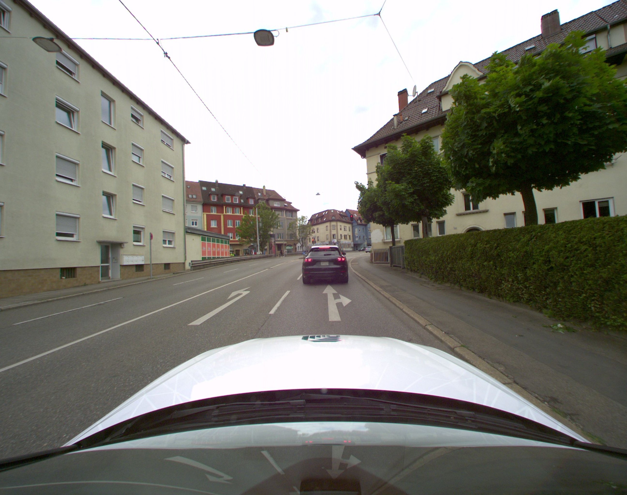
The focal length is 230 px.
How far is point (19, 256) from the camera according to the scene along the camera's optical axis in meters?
9.97

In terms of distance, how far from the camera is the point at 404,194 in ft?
28.1

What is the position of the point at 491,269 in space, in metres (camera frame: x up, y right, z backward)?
(-0.51, 3.89, -5.24)

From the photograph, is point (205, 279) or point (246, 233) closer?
point (205, 279)

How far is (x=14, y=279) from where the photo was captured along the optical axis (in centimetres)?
979

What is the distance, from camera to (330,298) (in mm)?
6992

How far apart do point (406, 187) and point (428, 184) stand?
84 centimetres

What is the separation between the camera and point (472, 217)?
15.2 metres

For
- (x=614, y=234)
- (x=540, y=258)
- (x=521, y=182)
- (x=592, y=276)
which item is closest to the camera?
(x=614, y=234)

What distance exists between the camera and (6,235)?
9.61 meters

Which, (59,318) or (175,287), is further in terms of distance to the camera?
(175,287)

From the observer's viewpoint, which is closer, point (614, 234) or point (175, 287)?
point (614, 234)

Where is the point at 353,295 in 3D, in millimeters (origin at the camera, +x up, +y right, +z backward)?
(-1540, 1107, -7351)

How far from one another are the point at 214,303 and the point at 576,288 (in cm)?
770

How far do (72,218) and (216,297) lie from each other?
10926 mm

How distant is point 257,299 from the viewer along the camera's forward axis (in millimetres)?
7227

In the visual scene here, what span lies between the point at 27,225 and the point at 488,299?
17.6 metres

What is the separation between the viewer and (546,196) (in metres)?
13.1

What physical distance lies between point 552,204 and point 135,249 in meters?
25.9

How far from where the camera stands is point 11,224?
9.75 meters

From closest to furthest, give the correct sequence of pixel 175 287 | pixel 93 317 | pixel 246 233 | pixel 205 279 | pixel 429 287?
pixel 93 317
pixel 429 287
pixel 175 287
pixel 205 279
pixel 246 233

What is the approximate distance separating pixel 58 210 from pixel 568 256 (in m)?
18.5

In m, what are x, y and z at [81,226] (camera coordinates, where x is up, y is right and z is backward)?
(1.02, -12.71, -12.60)
